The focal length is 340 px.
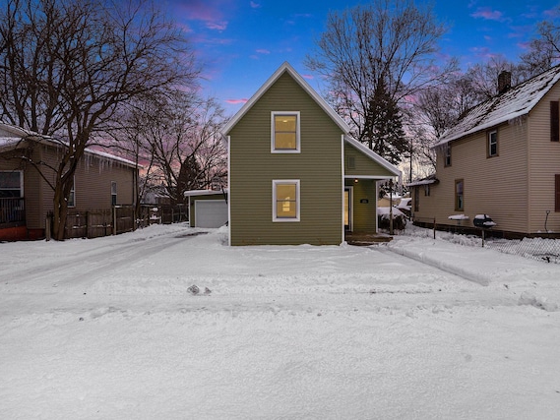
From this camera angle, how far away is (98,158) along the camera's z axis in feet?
63.0

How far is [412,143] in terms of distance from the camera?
106 feet

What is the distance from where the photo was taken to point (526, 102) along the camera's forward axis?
1461cm

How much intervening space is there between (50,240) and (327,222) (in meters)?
11.3

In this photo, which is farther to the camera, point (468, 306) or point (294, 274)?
point (294, 274)

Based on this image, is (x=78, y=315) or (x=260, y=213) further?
(x=260, y=213)

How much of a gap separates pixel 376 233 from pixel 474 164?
6860mm

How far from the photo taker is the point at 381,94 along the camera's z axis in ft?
83.4

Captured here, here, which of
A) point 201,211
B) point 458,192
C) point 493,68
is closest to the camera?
point 458,192

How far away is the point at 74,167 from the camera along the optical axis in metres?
14.9

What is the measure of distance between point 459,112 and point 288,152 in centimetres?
2659

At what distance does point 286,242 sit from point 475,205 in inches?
438

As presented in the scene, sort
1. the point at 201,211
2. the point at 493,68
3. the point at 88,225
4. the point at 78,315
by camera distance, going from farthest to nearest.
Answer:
1. the point at 493,68
2. the point at 201,211
3. the point at 88,225
4. the point at 78,315

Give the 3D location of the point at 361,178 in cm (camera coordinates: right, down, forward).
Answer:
(375, -144, 1560)

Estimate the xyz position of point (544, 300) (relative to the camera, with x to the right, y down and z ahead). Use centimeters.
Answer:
(450, 154, 572)

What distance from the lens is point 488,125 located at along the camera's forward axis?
16021 mm

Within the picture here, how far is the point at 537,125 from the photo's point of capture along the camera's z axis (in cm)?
1420

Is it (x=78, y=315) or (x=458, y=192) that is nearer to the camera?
(x=78, y=315)

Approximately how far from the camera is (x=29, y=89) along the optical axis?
60.6ft

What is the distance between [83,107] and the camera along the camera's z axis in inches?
594

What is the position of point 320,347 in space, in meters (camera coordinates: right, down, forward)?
(0.48, 1.63, 4.05)

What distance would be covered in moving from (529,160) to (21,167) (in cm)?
2114

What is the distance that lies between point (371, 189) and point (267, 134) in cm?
634
